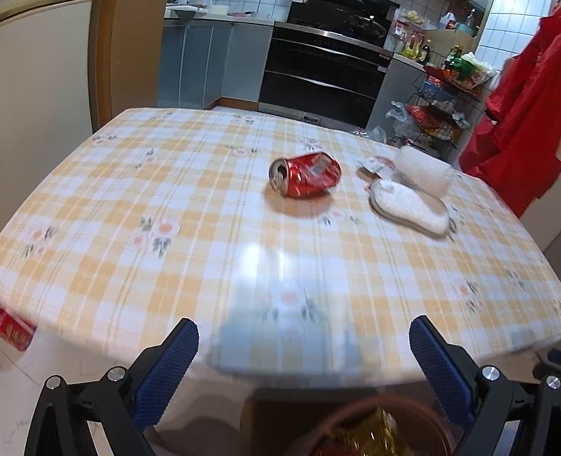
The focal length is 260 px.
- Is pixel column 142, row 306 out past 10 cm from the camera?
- yes
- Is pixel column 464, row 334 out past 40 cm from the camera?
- no
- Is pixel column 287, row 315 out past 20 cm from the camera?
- yes
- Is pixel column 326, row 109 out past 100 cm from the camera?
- yes
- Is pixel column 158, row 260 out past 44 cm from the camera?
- no
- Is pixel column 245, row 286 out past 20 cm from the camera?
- yes
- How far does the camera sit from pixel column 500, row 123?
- 57.8 cm
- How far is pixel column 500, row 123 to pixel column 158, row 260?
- 97.8 cm
